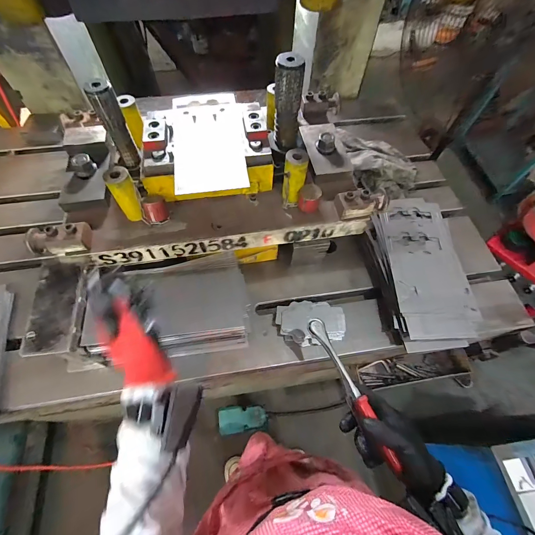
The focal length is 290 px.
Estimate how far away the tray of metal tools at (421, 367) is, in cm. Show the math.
Edges: (357, 371), (470, 368)
Physical size ≈ 31.3 cm
Size in pixels = √((470 − 357)² + (371 − 368)²) = 113 px
Distance = focal length × physical size ÷ size in pixels = 290 × 31.3 ÷ 113 = 80.3 cm
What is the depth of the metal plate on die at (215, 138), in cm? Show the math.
Edges: (210, 93), (210, 192)
Physical size ≈ 18.0 cm
Size in pixels = 192 − 93 = 99 px
Distance = focal length × physical size ÷ size in pixels = 290 × 18.0 ÷ 99 = 52.7 cm
